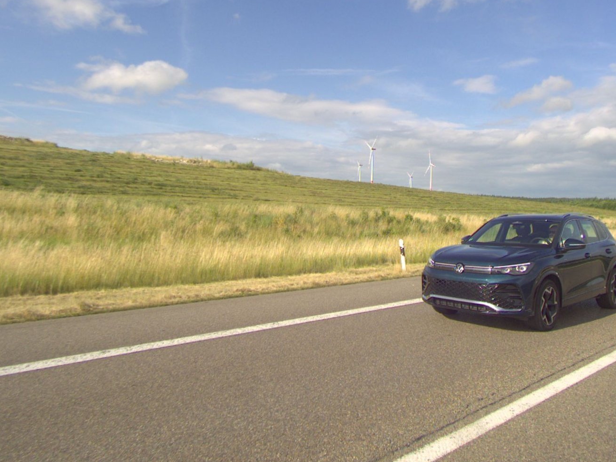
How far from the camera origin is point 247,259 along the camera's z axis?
46.9 feet

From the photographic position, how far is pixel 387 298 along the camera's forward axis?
9.26 meters

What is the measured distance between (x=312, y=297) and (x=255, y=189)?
4469 cm

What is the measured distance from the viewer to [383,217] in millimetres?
40600

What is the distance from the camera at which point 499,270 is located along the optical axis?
20.5 ft

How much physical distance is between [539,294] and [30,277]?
10.3 meters

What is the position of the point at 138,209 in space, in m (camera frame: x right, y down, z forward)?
(-10.21, -1.25, 28.70)

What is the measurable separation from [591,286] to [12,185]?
37824 millimetres

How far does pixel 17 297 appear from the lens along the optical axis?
9.92 meters

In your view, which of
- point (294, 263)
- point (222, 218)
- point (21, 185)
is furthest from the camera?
point (21, 185)

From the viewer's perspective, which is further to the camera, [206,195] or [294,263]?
[206,195]

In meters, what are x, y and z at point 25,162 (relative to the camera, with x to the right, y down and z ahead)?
(-27.19, -6.43, 46.16)

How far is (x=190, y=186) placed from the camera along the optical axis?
47.5 m

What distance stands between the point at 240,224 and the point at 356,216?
10498 millimetres

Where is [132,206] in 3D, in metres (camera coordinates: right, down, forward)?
(-10.47, -1.43, 28.41)

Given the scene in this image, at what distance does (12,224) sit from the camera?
762 inches

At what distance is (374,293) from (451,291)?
3.14m

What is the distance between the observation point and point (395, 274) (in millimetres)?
13200

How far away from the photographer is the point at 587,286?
713 cm

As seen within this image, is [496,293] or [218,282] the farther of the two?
[218,282]

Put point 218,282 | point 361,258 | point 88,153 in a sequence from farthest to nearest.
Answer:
point 88,153 → point 361,258 → point 218,282

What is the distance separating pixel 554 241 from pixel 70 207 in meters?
24.2

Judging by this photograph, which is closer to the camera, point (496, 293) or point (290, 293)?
point (496, 293)
